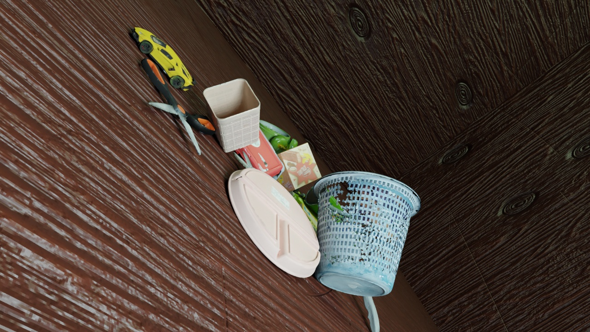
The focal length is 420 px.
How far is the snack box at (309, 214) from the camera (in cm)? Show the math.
Edges: (291, 192), (317, 234)
Physical span: about 13.7 cm
Span in the image = sqrt((317 - 291)^2 + (234 - 192)^2) = 49 px
Depth = focal length * physical span / span in the image = 420 * 13.7 / 49 = 117.4 cm
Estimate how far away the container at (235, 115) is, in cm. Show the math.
Edges: (225, 82), (246, 146)
Physical span: about 13.4 cm
Span in the image = sqrt((246 - 225)^2 + (146 - 82)^2) = 67 px
Depth = focal length * physical span / span in the image = 420 * 13.4 / 67 = 84.0 cm
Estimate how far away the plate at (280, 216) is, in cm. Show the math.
Edges: (236, 170), (313, 273)
Physical span: about 23.0 cm
Span in the image = sqrt((313 - 236)^2 + (273 - 170)^2) = 129 px
Depth = focal length * physical span / span in the image = 420 * 23.0 / 129 = 74.9 cm
